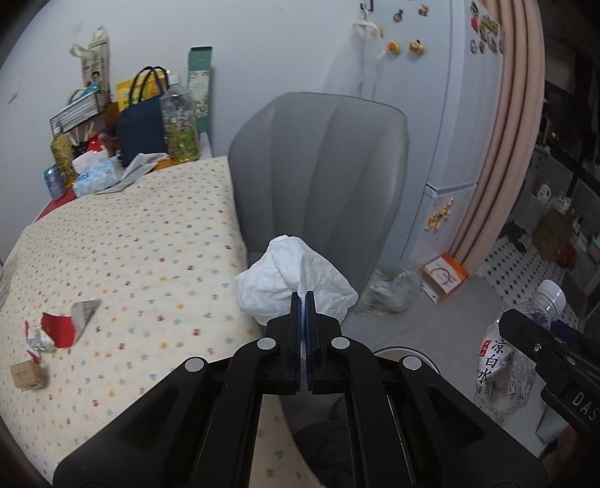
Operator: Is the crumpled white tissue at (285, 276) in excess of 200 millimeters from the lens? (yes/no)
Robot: No.
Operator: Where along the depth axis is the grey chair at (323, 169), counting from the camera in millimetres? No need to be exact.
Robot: The depth is 511 millimeters.
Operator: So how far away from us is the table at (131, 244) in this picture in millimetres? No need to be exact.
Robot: Depth: 276 millimeters.
